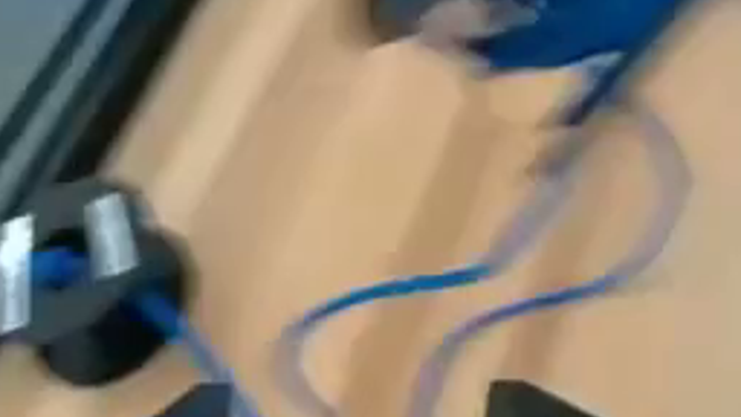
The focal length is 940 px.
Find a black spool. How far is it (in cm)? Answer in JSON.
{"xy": [94, 337], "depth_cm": 31.9}
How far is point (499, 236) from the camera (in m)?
0.298
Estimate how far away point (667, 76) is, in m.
0.305
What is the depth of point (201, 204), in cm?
35.7
